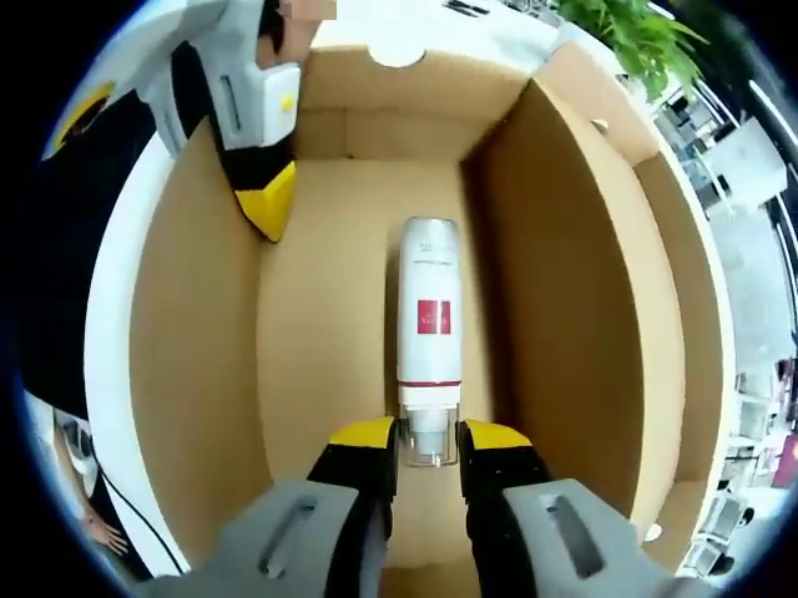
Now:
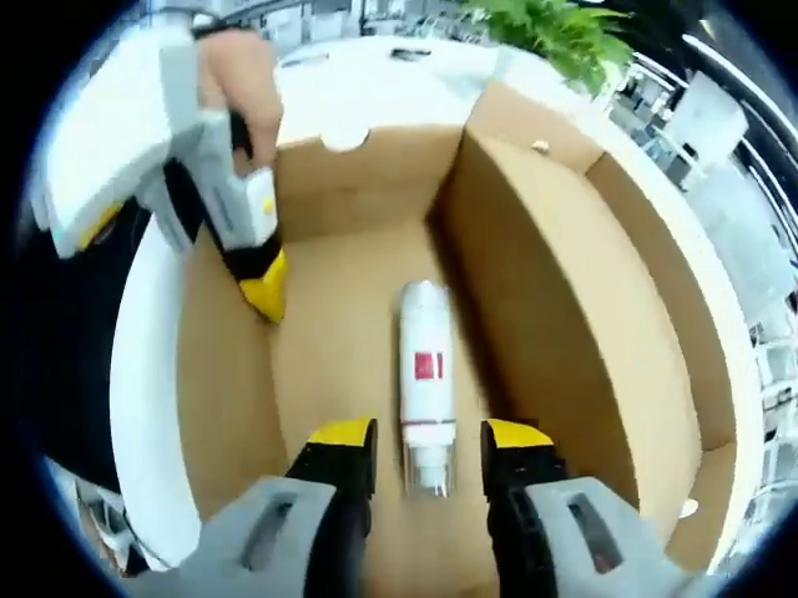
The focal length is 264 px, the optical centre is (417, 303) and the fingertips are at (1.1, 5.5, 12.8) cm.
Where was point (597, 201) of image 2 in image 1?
[641, 194]
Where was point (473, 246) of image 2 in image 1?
[513, 201]
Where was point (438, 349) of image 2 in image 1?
[445, 297]
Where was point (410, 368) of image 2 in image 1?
[412, 318]
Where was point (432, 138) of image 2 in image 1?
[494, 79]
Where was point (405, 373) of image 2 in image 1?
[405, 323]
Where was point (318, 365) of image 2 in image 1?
[311, 299]
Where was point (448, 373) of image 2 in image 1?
[456, 327]
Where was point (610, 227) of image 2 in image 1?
[648, 221]
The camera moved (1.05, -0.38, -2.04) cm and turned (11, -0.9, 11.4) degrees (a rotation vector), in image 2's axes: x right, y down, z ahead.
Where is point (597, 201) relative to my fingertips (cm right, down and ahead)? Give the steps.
Same point in image 1: (641, 194)
Lens distortion: too large to triangulate
Depth ≈ 16.9 cm
Right of the camera ≈ 15.0 cm
Down from the camera ≈ -8.5 cm
From the fingertips = (right, down, depth) - fingertips = (15.0, -8.5, 16.9) - (1.1, 5.5, 12.8) = (13.9, -14.0, 4.1) cm
Would closing now pinch that exact spot? no
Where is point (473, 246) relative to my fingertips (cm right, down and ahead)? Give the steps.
Same point in image 1: (513, 201)
Lens distortion: too large to triangulate
Depth ≈ 16.7 cm
Right of the camera = (x - centre x) * depth / focal length = (473 - 417) * 16.7 / 264 = 3.5 cm
Down from the camera = (y - centre y) * depth / focal length = (246 - 303) * 16.7 / 264 = -3.6 cm
From the fingertips = (right, down, depth) - fingertips = (3.5, -3.6, 16.7) - (1.1, 5.5, 12.8) = (2.4, -9.1, 3.9) cm
Would closing now pinch that exact spot? no
